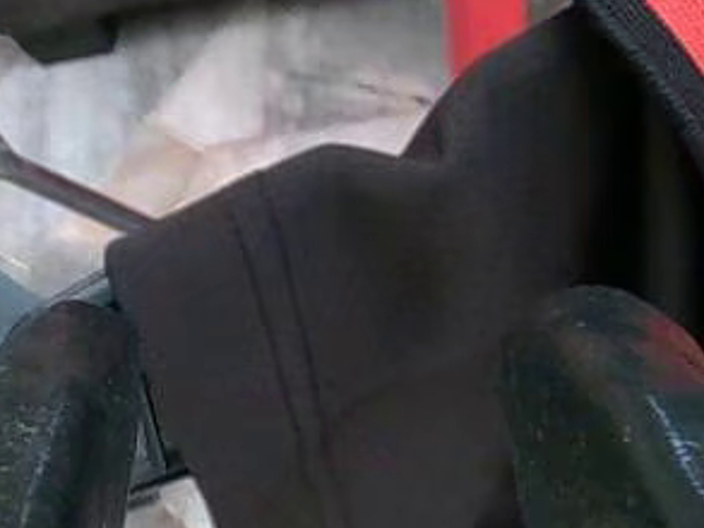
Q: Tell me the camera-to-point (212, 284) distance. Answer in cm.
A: ~13.8 cm
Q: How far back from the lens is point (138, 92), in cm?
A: ~114.9 cm
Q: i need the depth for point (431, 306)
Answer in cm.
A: ~14.5 cm
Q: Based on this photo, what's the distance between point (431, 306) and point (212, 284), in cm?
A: ~3.3 cm
